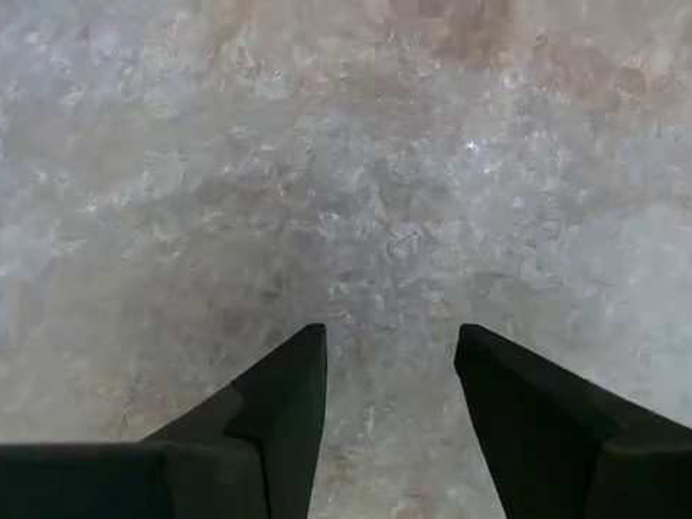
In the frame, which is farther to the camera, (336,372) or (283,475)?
(336,372)

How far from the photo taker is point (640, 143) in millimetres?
137

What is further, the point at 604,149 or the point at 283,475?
the point at 604,149

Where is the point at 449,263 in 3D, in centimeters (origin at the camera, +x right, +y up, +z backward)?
(2.9, -0.1, -13.2)

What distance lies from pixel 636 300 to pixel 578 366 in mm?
27

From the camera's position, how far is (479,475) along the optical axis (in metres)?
0.137

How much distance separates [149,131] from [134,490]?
98 mm

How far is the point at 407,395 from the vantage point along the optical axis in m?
0.132

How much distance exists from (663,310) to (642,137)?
0.054 metres

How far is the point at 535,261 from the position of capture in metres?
0.135

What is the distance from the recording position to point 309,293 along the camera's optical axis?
0.410 feet

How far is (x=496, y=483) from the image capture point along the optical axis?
0.280 feet

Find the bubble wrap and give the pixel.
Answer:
(381, 216)

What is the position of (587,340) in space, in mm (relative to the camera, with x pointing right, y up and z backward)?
(74, -25, -140)

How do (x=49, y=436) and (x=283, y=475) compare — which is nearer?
(x=283, y=475)

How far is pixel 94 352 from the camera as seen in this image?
117 millimetres

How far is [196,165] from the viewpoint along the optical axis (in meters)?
0.117

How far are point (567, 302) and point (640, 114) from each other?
0.060 m
